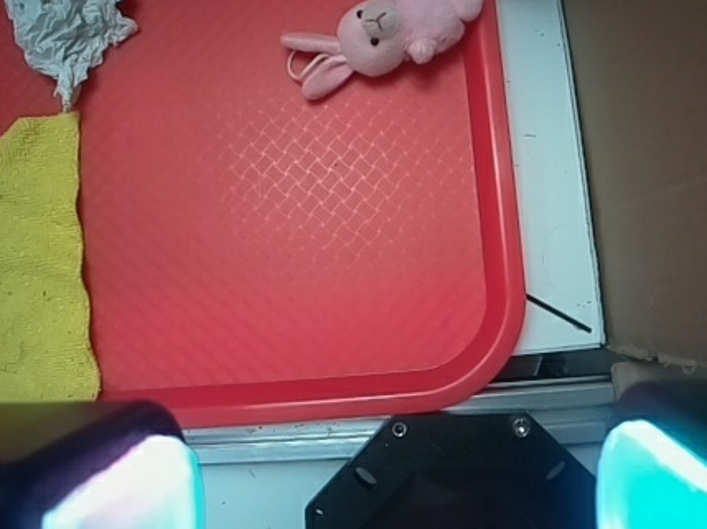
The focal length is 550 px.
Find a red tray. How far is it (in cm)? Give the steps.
Pixel: (341, 280)
Opposite edges: (81, 167), (506, 119)
Size in the image = √((506 - 81)² + (167 - 119)²) = 428 px
True size ≈ 23.4 cm
Depth = focal length × true size / size in the image = 550 × 23.4 / 428 = 30.1 cm
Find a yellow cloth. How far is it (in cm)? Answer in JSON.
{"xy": [4, 257], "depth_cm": 29.2}
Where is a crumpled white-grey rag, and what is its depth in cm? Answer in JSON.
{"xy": [65, 14], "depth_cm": 27.9}
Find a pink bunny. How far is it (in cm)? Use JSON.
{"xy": [394, 27], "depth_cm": 26.8}
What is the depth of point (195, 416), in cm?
27.7
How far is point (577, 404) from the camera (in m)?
0.28
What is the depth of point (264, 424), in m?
0.28
